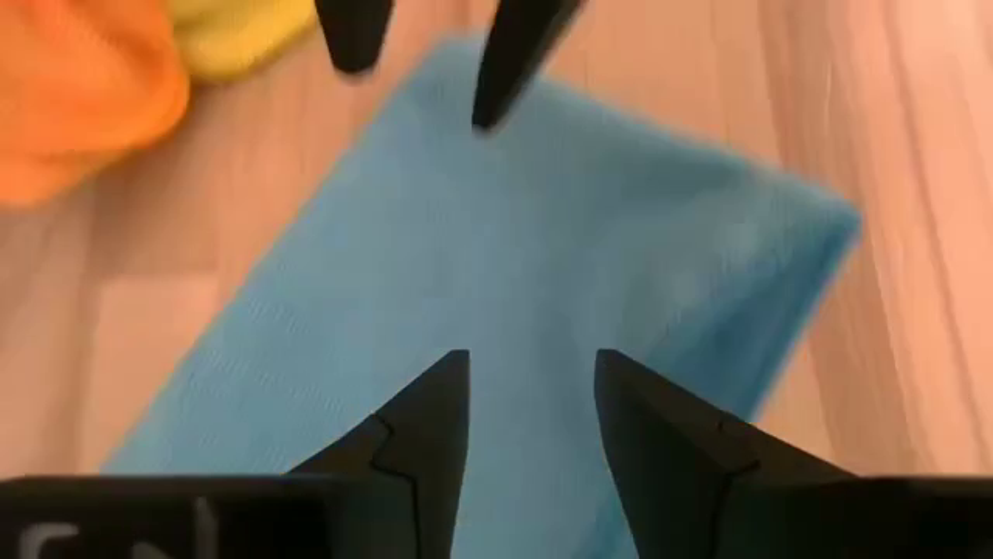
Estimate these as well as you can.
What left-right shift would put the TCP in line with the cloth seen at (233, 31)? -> left: 10.5 cm
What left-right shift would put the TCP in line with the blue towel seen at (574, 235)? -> right: 1.8 cm
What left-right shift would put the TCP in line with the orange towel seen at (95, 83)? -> left: 13.7 cm
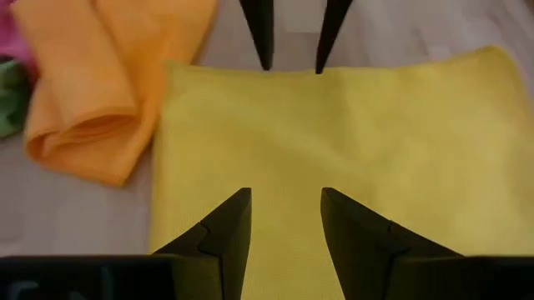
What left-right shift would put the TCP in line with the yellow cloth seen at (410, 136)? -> right: 10.8 cm
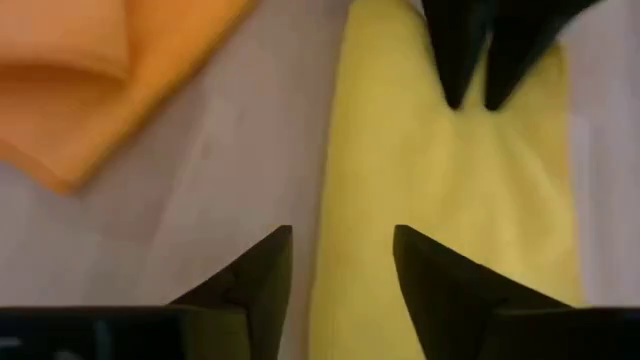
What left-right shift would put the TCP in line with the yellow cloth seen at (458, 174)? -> right: 6.6 cm
